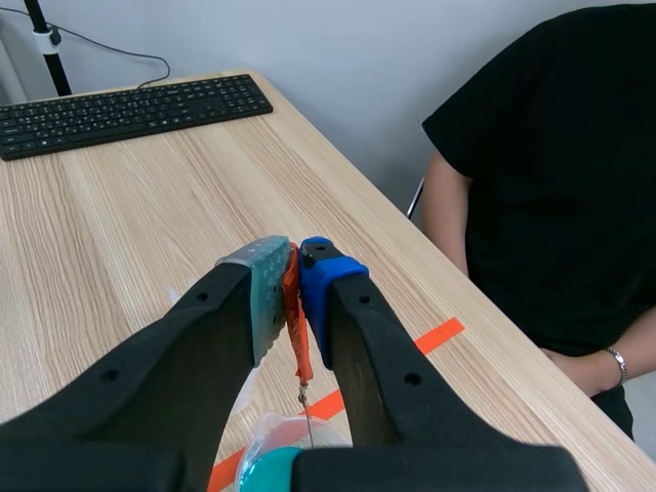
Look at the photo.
1. If you stretched a string from the surface at x=537, y=159 straight to the surface at x=615, y=145, how long would it be?
3.9 inches
2. Quick one: depth of the surface at x=365, y=105?
34.2 inches
3. What distance is the surface at x=559, y=123 from the camera at?
22.2 inches
4. Checking: how far is the surface at x=615, y=145 from my camera right now?
20.7 inches
5. The surface at x=149, y=38 and the surface at x=162, y=130: which one is nearer to the camera?
the surface at x=162, y=130
